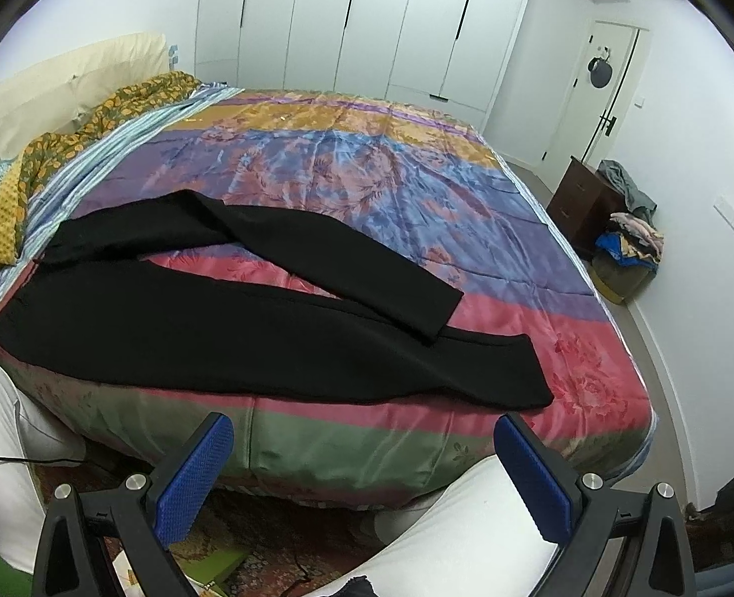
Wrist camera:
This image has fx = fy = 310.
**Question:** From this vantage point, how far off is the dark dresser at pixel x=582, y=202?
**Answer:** about 1398 mm

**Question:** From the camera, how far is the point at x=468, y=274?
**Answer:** about 484 mm

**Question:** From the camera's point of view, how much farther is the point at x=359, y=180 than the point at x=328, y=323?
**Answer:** about 280 mm

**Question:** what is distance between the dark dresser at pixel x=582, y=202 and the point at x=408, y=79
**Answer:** about 1394 mm

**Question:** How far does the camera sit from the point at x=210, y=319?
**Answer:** about 334 mm

